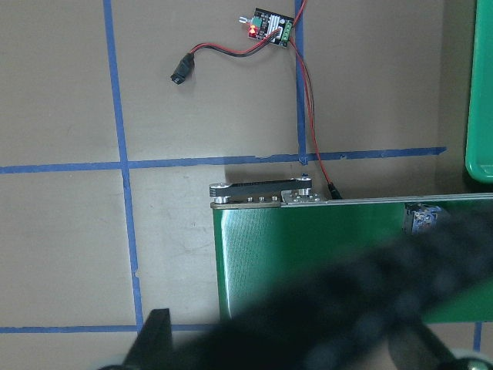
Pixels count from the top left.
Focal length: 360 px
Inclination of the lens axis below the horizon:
81°
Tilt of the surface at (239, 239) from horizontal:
1°
